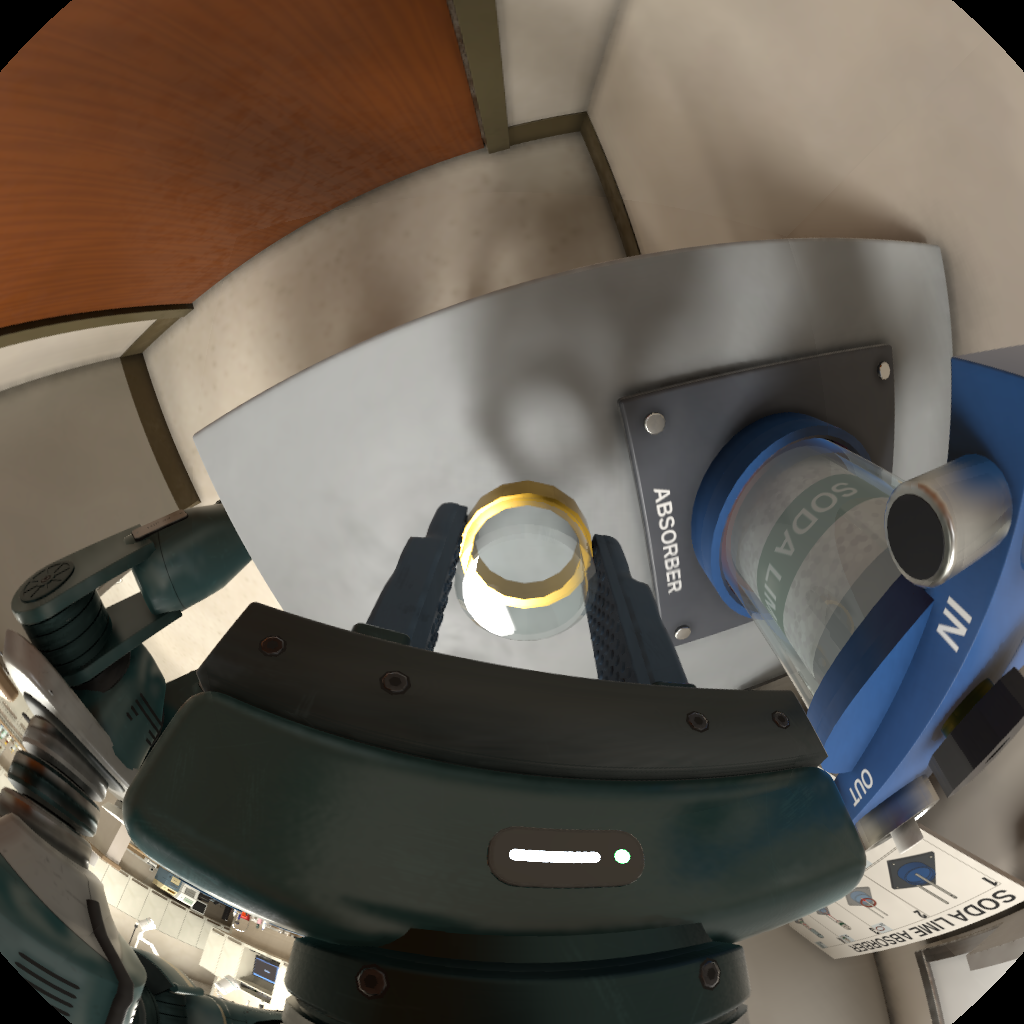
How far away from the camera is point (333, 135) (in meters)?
0.44

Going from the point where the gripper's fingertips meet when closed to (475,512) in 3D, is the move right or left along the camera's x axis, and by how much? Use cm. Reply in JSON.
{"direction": "left", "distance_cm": 1.8}

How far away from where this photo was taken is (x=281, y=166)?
46.1 centimetres

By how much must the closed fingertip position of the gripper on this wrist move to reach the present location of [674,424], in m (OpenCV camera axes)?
(0.066, -0.050, 0.015)

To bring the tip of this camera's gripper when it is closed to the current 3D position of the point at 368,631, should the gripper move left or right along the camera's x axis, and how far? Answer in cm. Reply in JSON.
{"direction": "left", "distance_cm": 3.4}

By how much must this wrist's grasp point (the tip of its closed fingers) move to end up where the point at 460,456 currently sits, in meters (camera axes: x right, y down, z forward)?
(-0.029, -0.037, 0.033)

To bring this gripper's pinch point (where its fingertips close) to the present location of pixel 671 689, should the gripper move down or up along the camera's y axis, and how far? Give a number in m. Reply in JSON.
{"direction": "down", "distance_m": 0.021}

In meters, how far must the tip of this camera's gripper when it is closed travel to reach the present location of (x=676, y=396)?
0.09

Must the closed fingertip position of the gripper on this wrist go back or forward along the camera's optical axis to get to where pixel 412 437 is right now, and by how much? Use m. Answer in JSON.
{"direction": "forward", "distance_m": 0.029}

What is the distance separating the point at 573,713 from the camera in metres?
0.06

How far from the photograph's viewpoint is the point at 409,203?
2.455 ft

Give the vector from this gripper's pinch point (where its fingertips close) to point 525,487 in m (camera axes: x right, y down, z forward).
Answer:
(-0.001, -0.020, -0.013)

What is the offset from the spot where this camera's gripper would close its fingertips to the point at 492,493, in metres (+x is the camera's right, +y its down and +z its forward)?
(-0.012, -0.018, -0.009)

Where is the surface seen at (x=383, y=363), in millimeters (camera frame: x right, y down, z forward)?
(-57, -66, 167)

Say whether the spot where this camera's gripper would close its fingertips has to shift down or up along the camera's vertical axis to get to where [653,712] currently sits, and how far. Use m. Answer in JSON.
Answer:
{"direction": "down", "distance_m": 0.022}

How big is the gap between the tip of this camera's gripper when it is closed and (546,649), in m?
0.11

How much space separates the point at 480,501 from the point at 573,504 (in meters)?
0.03

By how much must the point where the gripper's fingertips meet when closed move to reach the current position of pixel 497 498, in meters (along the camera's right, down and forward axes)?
(-0.010, -0.016, -0.017)
